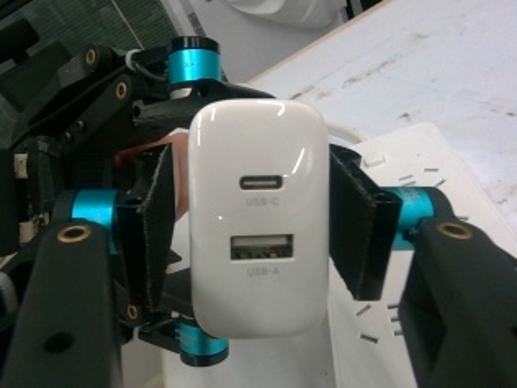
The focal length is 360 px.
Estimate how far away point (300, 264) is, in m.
0.087
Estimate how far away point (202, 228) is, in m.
0.085
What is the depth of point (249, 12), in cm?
169.3
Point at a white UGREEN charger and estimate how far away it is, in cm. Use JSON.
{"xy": [257, 138], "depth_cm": 8.4}
